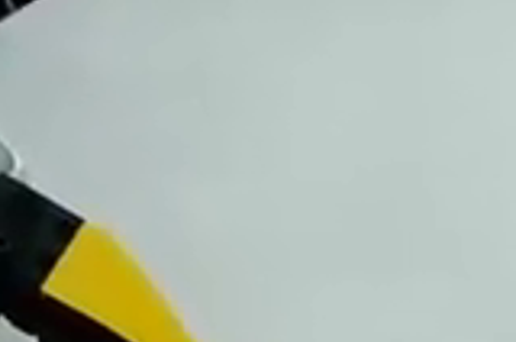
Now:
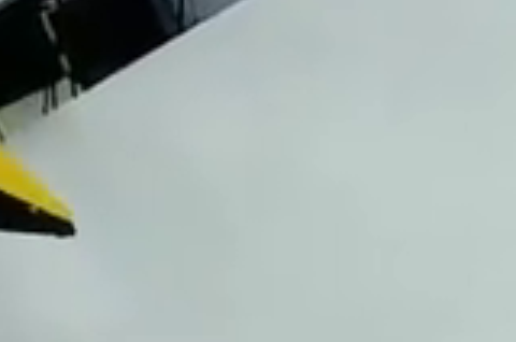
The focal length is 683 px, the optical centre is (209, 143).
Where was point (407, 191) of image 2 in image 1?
[346, 100]
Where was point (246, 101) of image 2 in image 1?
[179, 17]
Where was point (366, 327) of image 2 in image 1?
[297, 240]
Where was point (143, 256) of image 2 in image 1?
[62, 173]
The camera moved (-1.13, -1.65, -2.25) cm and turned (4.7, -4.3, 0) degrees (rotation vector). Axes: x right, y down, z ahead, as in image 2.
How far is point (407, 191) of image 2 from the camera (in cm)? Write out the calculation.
Same point in image 1: (346, 100)
Lens distortion: too large to triangulate
Estimated depth ≈ 29.3 cm
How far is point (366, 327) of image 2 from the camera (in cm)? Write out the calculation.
Same point in image 1: (297, 240)
Lens distortion: too large to triangulate
Estimated depth ≈ 23.0 cm
